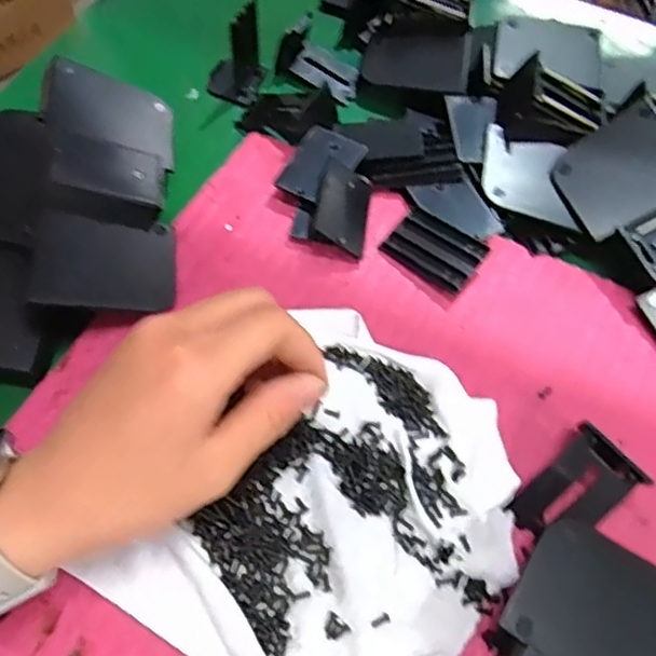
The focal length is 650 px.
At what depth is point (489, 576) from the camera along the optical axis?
0.288 meters

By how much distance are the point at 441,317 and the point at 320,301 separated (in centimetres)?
6.7

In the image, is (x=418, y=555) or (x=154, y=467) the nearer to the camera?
(x=154, y=467)

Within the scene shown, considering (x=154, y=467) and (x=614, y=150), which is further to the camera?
(x=614, y=150)

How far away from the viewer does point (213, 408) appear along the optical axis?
0.236 metres

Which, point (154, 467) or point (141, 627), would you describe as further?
point (141, 627)

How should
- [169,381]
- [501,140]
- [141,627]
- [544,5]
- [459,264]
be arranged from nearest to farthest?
1. [169,381]
2. [141,627]
3. [459,264]
4. [501,140]
5. [544,5]

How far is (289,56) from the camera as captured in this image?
0.441 metres

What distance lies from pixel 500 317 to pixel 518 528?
4.50 inches

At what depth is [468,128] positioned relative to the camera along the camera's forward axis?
404 millimetres

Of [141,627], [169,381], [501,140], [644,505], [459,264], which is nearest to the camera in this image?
[169,381]

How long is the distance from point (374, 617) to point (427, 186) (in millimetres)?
242

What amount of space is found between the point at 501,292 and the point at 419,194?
0.253ft

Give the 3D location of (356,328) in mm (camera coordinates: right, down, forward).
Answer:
(15, 0, 340)

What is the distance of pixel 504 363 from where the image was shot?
34.5 centimetres

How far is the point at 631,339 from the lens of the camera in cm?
35.8

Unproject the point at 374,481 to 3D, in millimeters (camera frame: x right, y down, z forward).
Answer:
(22, 71, 302)

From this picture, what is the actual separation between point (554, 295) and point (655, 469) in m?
0.106

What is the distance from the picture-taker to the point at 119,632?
269 millimetres

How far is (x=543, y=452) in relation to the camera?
0.317 metres

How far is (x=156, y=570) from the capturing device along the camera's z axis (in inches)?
10.96

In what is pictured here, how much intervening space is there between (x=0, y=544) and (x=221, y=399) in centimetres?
9.0

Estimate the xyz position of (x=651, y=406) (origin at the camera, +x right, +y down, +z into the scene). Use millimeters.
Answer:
(169, 41, 340)
